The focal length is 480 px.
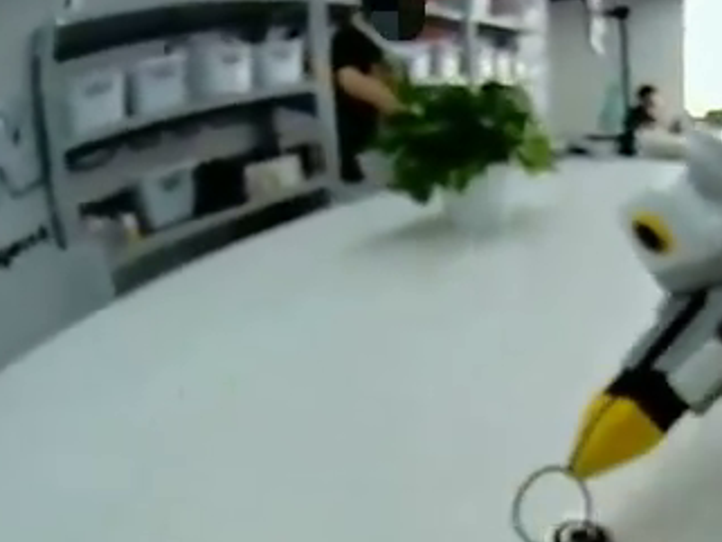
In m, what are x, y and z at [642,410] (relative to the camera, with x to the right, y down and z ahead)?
(0.130, 0.064, 0.188)

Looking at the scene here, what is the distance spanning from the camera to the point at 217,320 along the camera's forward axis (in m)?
0.723

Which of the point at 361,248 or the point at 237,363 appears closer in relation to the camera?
the point at 237,363

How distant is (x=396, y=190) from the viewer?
3.092 feet

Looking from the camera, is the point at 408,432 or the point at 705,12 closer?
the point at 408,432

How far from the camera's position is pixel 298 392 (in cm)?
46.7

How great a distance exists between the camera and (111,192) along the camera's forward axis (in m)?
2.326

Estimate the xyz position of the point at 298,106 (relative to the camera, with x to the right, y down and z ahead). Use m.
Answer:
(-0.451, -1.051, 2.957)

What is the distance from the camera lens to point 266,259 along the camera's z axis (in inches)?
39.33

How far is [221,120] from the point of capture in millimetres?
2678

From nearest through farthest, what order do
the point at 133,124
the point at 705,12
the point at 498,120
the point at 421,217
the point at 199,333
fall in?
1. the point at 199,333
2. the point at 498,120
3. the point at 421,217
4. the point at 133,124
5. the point at 705,12

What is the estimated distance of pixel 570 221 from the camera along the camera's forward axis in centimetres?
89.1

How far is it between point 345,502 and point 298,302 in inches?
16.90

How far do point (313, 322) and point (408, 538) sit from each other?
0.386m

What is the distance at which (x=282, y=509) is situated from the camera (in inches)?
12.44

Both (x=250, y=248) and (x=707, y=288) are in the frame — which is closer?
(x=707, y=288)

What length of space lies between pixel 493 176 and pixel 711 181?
689mm

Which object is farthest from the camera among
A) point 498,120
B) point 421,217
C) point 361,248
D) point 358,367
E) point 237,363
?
point 421,217

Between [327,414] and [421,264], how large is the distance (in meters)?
0.403

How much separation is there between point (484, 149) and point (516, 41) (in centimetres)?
383.3

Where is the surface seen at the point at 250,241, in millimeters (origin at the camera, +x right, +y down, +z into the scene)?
(-285, -80, 1207)

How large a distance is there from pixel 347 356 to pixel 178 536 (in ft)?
0.881

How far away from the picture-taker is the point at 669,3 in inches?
147.46
